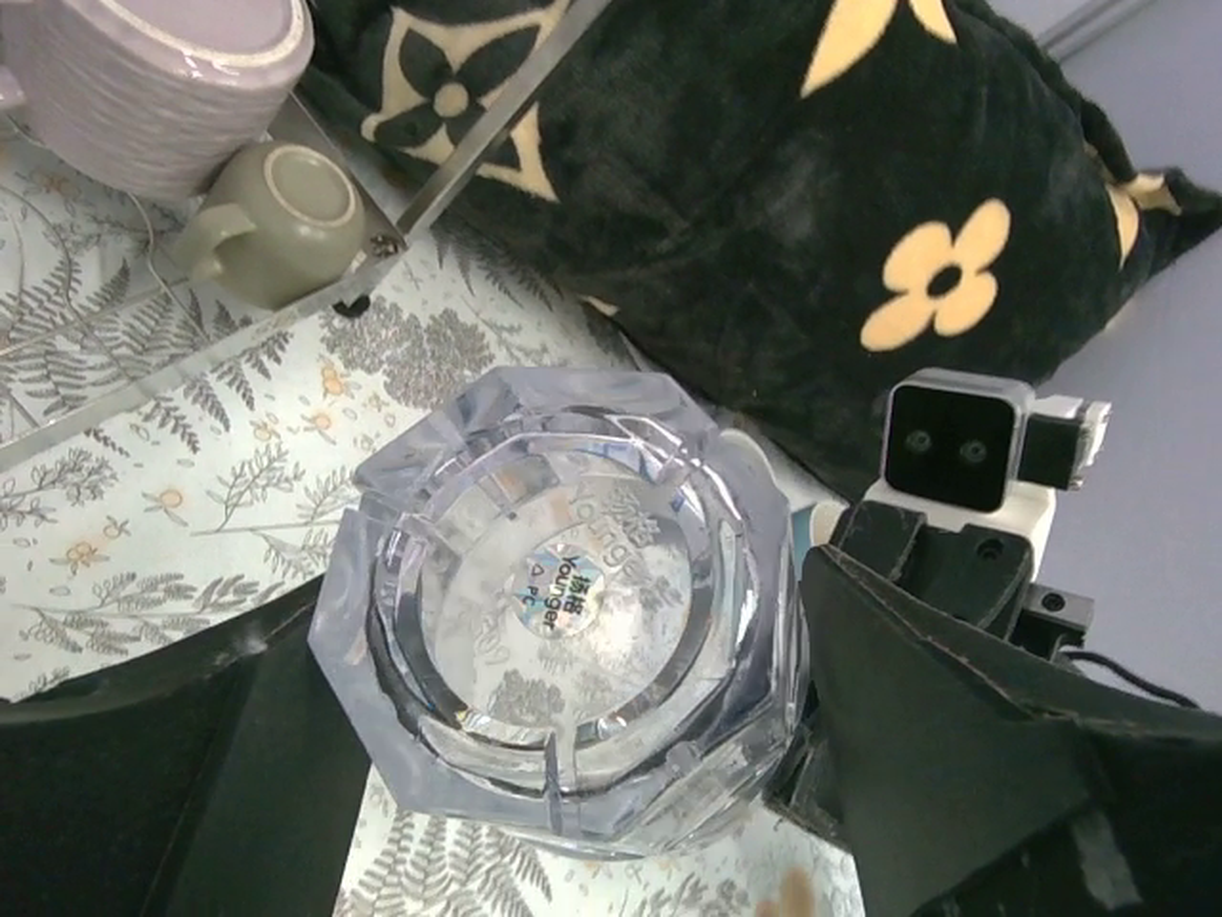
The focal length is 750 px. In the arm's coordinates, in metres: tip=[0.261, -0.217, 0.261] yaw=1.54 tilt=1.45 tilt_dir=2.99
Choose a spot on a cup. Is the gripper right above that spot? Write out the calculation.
Cup: pixel (277, 228)
Going straight down, the gripper lands at: (197, 733)
Error right in the image ≈ -0.048 m, after correcting for the viewing angle (in raw pixels, the point is right of the landing spot)
Error up in the image ≈ 0.183 m
Image right, in the arm's axes = (cos(yaw), sin(yaw)) = (cos(1.54), sin(1.54)) = (0.031, 1.000)
Image up, in the arm's axes = (-sin(yaw), cos(yaw)) = (-1.000, 0.031)
Move = error right · image right + error up · image up = -0.048 · (0.031, 1.000) + 0.183 · (-1.000, 0.031) = (-0.184, -0.042) m
Goal = tip + move = (0.261, -0.217) + (-0.184, -0.042) = (0.077, -0.259) m
Length of the move = √((-0.184)² + (-0.042)²) = 0.189 m
Lined up (within 0.02 m)? 0.189 ≥ 0.02, so no
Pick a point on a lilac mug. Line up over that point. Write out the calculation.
Lilac mug: pixel (142, 90)
Going straight down, the gripper lands at: (197, 733)
Error right in the image ≈ -0.107 m
Error up in the image ≈ 0.194 m
Image right, in the arm's axes = (cos(yaw), sin(yaw)) = (cos(1.54), sin(1.54)) = (0.031, 1.000)
Image up, in the arm's axes = (-sin(yaw), cos(yaw)) = (-1.000, 0.031)
Move = error right · image right + error up · image up = -0.107 · (0.031, 1.000) + 0.194 · (-1.000, 0.031) = (-0.197, -0.101) m
Goal = tip + move = (0.261, -0.217) + (-0.197, -0.101) = (0.064, -0.318) m
Length of the move = √((-0.197)² + (-0.101)²) = 0.221 m
Lined up already (within 0.02 m)? 0.221 ≥ 0.02, so no
